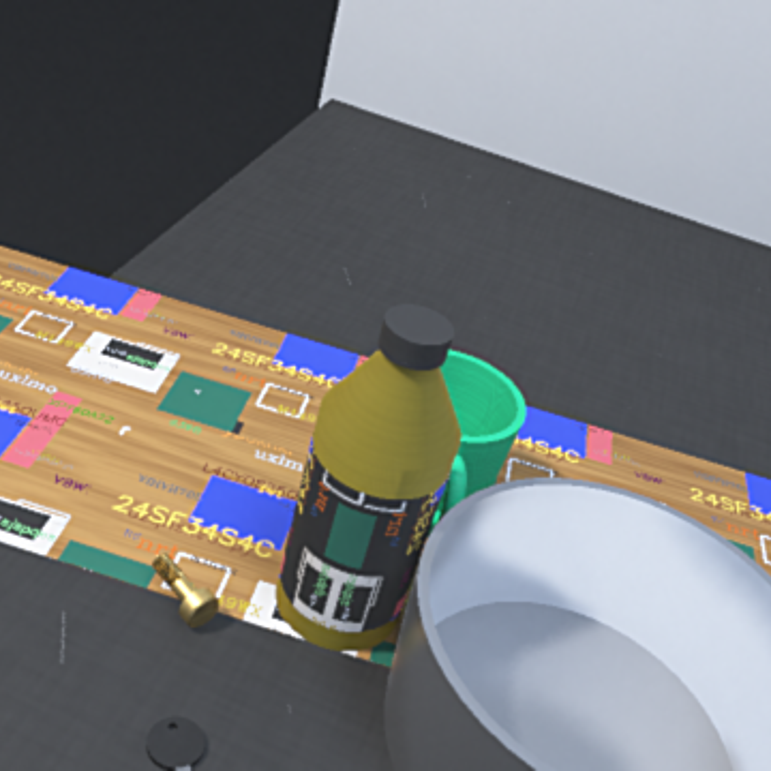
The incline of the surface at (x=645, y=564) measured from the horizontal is 87 degrees.
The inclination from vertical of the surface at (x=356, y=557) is 0 degrees.
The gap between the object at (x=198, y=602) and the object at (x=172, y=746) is 2 inches.
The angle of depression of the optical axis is 35 degrees.
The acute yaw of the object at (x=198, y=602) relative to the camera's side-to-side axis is 47 degrees.
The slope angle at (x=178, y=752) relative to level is 0 degrees.
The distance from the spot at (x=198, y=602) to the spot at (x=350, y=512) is 4 inches.
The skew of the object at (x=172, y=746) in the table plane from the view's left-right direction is 50 degrees.
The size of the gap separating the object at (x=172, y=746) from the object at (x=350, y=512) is 3 inches.
